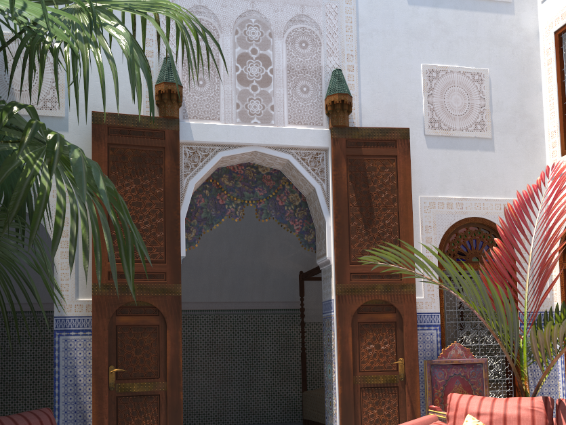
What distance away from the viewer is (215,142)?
4243 mm

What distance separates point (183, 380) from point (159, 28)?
14.9 feet

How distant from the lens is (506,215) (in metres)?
3.84

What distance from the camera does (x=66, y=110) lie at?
4.07m

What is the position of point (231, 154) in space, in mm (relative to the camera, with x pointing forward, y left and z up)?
(4275, 364, 402)

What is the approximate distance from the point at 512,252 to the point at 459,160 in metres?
1.20

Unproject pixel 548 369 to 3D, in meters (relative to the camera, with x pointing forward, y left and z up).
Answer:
(3.20, -1.44, -0.85)

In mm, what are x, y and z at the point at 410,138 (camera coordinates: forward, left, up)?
(4619, -948, 538)

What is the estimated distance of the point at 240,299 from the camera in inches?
269

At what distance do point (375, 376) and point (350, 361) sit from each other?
208mm

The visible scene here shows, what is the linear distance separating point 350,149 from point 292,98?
556 millimetres

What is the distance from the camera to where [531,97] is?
16.2ft

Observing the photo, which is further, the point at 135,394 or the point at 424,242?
the point at 424,242

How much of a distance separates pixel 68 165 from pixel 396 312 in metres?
2.42

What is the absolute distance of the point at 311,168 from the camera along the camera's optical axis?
14.4ft

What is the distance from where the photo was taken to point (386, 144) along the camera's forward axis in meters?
4.44

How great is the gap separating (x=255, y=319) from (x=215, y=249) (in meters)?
0.94

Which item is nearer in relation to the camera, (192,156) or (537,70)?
(192,156)

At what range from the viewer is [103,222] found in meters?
3.10

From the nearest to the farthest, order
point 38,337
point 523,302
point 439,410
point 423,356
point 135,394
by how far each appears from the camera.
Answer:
point 135,394 < point 439,410 < point 423,356 < point 523,302 < point 38,337

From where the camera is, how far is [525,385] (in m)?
3.35

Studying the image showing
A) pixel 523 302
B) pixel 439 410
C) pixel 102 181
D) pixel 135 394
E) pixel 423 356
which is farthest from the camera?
pixel 523 302

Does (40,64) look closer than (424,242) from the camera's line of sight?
Yes
